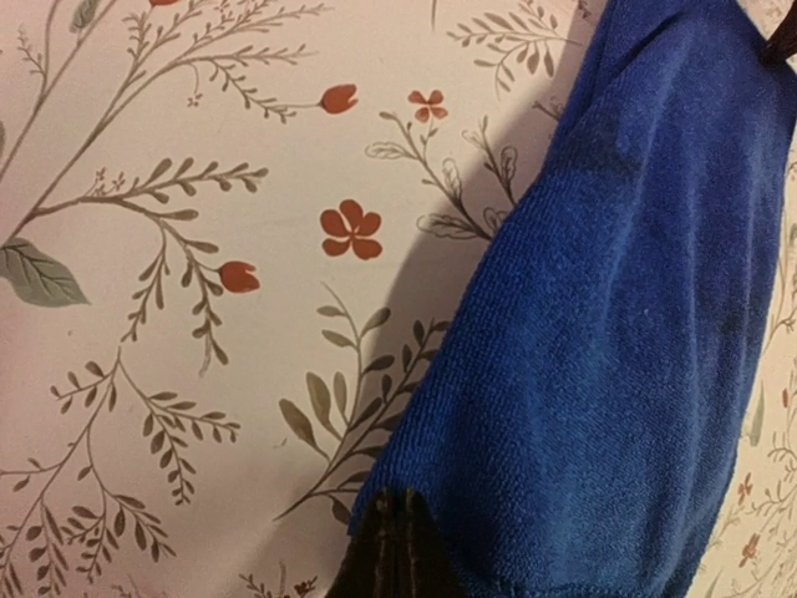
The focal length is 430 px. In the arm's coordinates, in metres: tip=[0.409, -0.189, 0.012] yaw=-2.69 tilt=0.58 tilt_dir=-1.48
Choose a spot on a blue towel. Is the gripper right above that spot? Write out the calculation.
Blue towel: pixel (565, 439)
Going straight down, the gripper lands at: (387, 492)
Offset right in the picture: about 0.045 m
Offset up in the picture: about 0.014 m
Picture right, in the arm's axes = (cos(yaw), sin(yaw)) = (cos(-2.69), sin(-2.69)) = (-0.900, -0.436)
Picture up, in the arm's axes = (-sin(yaw), cos(yaw)) = (0.436, -0.900)
Move = offset right * picture right + offset up * picture up = 0.045 * (-0.900, -0.436) + 0.014 * (0.436, -0.900) = (-0.034, -0.032) m
Goal = tip + move = (0.409, -0.189) + (-0.034, -0.032) = (0.375, -0.221) m
Length of the move = sqrt((-0.034)^2 + (-0.032)^2) = 0.047 m
Lined up (within 0.02 m)? 0.047 >= 0.02, so no
